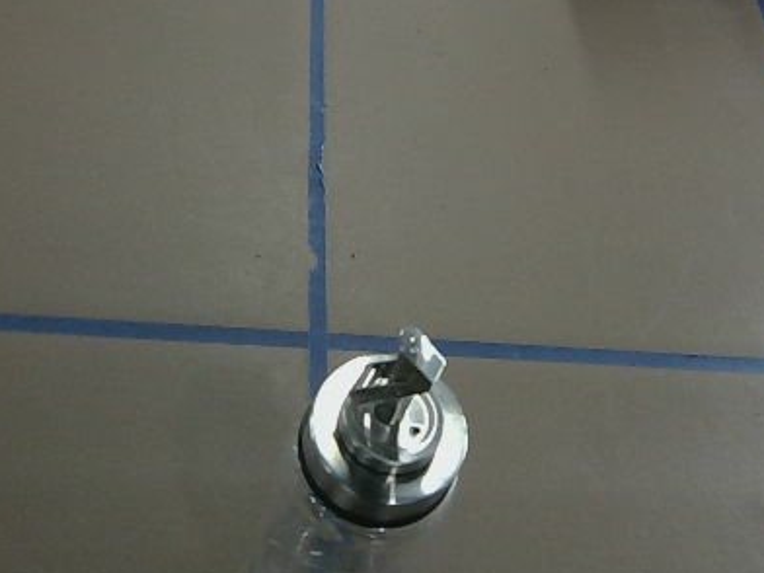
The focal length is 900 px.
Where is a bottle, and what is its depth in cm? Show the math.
Location: (384, 433)
Edge pixels: (292, 462), (419, 531)
Size in pixels = sqrt((419 - 292)**2 + (531 - 462)**2) = 145 px
Real size ~ 4.5 cm
Distance = focal length * real size / size in pixels = 900 * 4.5 / 145 = 27.9 cm
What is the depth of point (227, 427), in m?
0.442
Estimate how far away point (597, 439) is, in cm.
49.4
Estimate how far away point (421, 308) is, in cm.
51.6
